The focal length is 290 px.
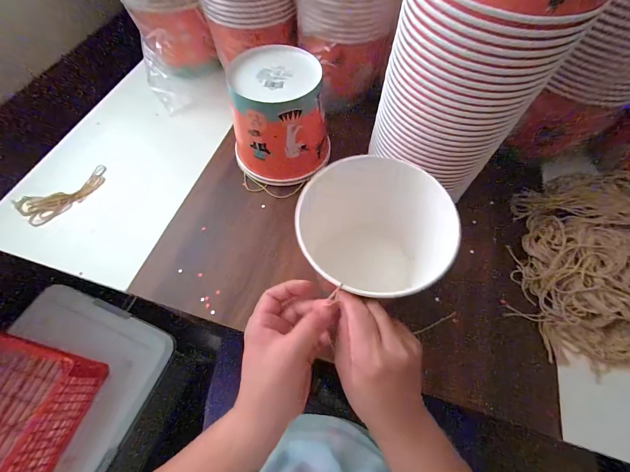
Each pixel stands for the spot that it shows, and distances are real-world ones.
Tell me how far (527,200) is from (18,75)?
100.5 centimetres

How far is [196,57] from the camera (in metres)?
0.535

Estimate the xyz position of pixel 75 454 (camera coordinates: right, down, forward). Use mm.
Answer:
(-516, 469, 615)

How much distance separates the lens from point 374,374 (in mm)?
220

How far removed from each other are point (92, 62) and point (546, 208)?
1004 millimetres

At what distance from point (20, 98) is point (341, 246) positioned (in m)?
0.748

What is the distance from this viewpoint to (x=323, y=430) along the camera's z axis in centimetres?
40.9

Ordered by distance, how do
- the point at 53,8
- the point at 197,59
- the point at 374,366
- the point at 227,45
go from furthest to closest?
the point at 53,8 → the point at 197,59 → the point at 227,45 → the point at 374,366

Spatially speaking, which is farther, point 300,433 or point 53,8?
point 53,8

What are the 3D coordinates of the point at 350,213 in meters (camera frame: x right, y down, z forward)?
(0.044, -0.028, 0.351)

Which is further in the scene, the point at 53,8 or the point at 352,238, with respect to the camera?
the point at 53,8

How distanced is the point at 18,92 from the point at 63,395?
646 millimetres

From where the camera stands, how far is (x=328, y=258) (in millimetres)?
352

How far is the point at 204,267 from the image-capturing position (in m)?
0.406

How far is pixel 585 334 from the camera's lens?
1.130 feet

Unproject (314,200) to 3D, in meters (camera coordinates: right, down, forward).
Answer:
(0.000, -0.042, 0.345)

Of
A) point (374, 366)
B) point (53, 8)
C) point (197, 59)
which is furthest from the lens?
point (53, 8)

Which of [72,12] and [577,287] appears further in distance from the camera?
[72,12]

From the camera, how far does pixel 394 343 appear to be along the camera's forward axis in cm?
23.2

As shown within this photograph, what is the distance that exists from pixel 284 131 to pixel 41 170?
1.447ft

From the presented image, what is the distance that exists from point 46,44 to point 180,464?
0.874m

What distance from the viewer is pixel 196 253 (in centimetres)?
41.4

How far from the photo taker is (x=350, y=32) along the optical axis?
0.438m
